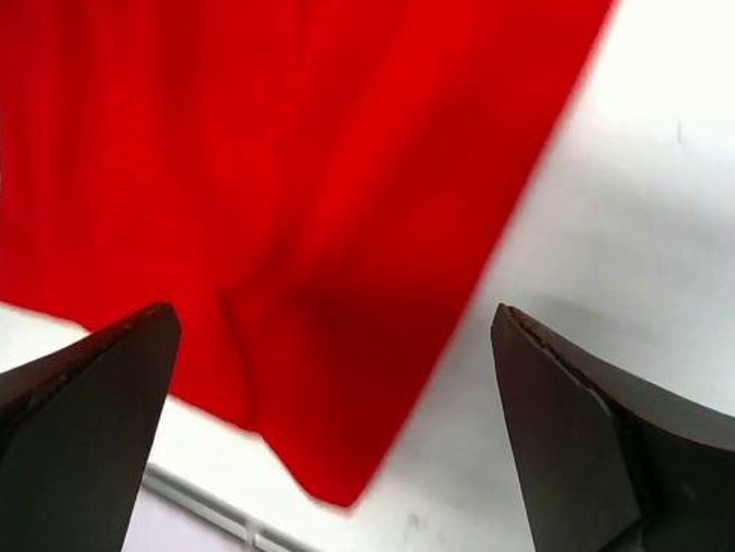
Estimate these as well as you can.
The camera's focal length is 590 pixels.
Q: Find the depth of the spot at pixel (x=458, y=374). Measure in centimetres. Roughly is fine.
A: About 21 cm.
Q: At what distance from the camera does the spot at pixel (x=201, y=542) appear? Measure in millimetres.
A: Roughly 287 mm.
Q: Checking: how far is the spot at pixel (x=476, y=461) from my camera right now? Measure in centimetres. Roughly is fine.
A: Approximately 22 cm.
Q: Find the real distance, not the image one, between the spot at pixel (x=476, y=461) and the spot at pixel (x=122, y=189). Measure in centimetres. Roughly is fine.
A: About 17 cm, straight-line.
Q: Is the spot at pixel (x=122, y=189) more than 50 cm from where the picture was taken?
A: No
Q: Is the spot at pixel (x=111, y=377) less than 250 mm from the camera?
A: Yes
